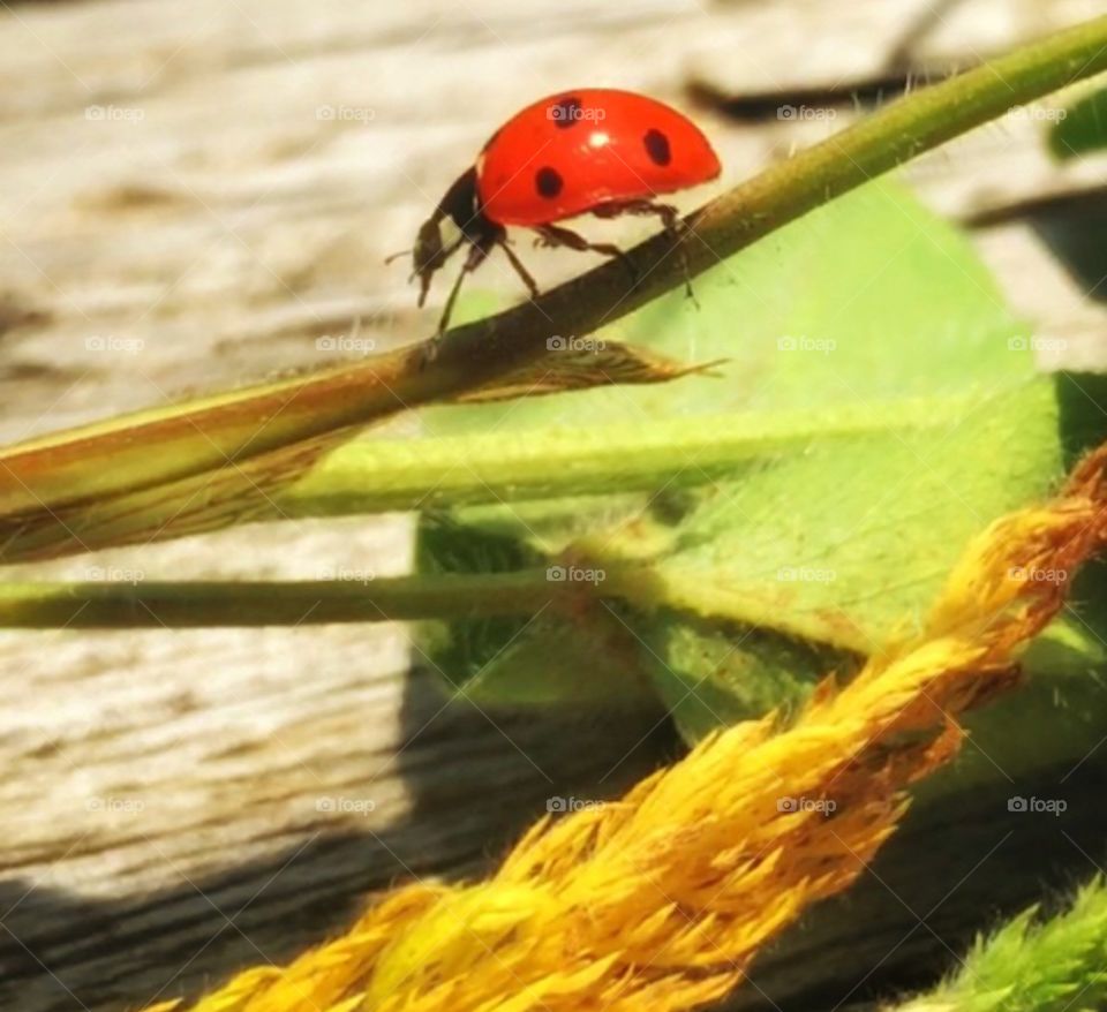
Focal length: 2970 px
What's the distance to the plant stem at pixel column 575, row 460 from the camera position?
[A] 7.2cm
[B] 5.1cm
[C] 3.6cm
A

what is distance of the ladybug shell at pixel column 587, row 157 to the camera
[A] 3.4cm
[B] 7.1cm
B

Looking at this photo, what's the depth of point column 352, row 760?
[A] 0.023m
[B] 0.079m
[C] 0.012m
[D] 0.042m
B

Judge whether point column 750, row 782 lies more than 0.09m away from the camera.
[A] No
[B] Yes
A

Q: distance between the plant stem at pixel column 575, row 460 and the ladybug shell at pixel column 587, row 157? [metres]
0.007m

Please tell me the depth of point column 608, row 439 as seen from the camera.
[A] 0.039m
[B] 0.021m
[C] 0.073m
C

